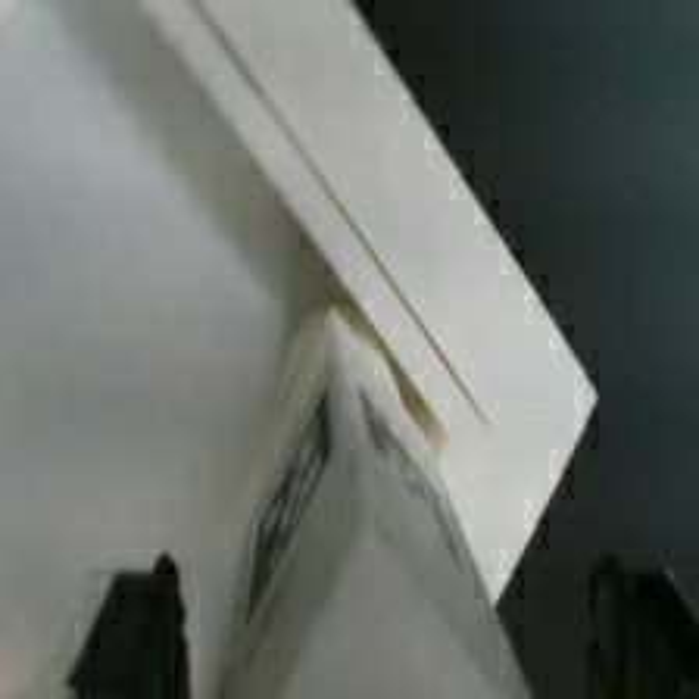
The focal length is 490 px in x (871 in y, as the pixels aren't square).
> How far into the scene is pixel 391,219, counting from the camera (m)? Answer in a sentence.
In this image, the depth of pixel 391,219 is roughly 0.111 m.
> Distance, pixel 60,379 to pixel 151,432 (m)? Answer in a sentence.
Pixel 60,379 and pixel 151,432 are 0.025 m apart.
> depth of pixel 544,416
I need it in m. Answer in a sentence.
Pixel 544,416 appears at a camera distance of 0.121 m.
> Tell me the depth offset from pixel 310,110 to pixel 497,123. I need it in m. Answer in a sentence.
From the camera, pixel 497,123 is more distant than pixel 310,110 by 0.033 m.
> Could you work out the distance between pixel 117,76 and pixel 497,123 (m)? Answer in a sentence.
A straight line from pixel 117,76 to pixel 497,123 would be 0.102 m long.
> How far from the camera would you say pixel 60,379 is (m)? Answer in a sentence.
The scene depth at pixel 60,379 is 0.136 m.
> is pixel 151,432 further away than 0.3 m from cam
nope
